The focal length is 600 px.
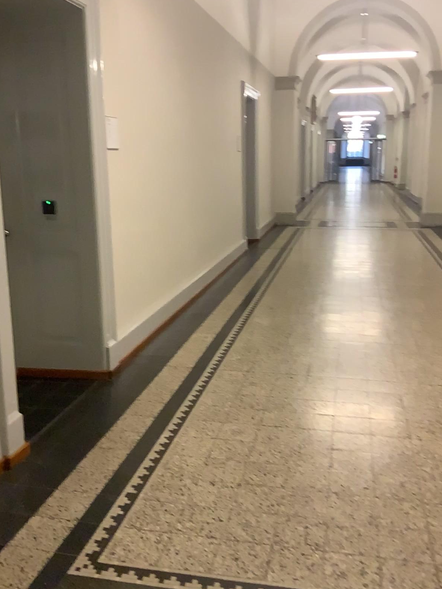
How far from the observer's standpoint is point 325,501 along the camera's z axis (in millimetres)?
2619

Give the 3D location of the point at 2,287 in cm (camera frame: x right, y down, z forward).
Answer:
(-101, -3, 278)

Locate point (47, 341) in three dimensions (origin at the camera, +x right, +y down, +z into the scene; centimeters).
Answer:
(-118, 32, 411)

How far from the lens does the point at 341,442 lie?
124 inches

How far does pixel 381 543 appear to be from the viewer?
92.2 inches

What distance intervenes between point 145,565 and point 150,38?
390cm

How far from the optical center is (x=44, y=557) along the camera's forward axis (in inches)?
89.8

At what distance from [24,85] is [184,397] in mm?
2200

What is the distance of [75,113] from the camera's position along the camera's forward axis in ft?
12.1

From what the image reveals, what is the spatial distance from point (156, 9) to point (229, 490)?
152 inches

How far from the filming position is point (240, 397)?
373cm

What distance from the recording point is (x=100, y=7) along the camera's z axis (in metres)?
3.73

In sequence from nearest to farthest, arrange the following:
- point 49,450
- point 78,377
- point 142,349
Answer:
point 49,450 < point 78,377 < point 142,349

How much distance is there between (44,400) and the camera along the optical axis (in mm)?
3683

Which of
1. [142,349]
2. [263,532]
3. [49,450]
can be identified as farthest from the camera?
[142,349]

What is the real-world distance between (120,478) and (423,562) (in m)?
1.35

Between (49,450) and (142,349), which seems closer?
(49,450)

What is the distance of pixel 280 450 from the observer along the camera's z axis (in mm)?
3068

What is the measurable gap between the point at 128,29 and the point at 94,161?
119 cm

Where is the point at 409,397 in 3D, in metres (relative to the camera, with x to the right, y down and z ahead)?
(1.16, 0.63, 3.69)

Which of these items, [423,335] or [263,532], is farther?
[423,335]

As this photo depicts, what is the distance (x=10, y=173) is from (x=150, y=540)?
2554mm
